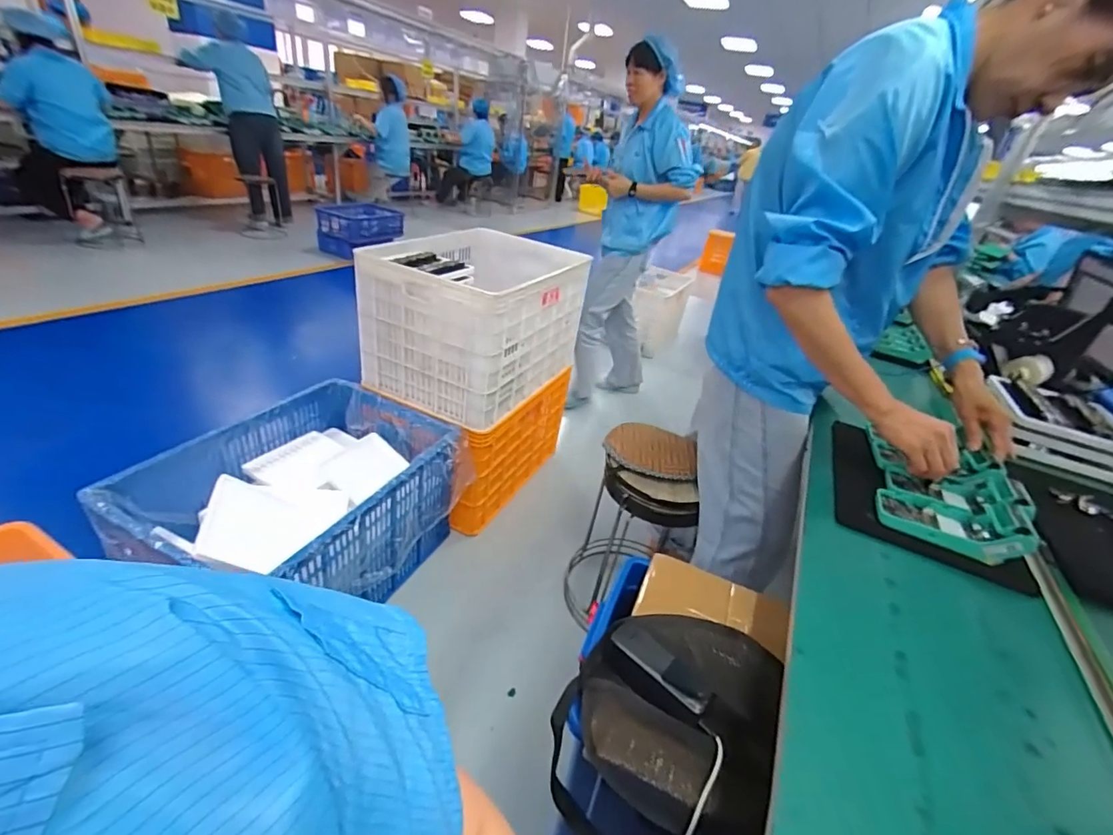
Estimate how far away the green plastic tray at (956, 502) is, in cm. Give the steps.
Edge pixels: (874, 503), (1039, 536)
Real span ≈ 26.5 cm
Span in the image = √((1039 - 874)² + (536 - 503)²) = 168 px
Focal length ≈ 490 px
Depth = focal length · real span / span in the image = 490 · 26.5 / 168 = 77.3 cm
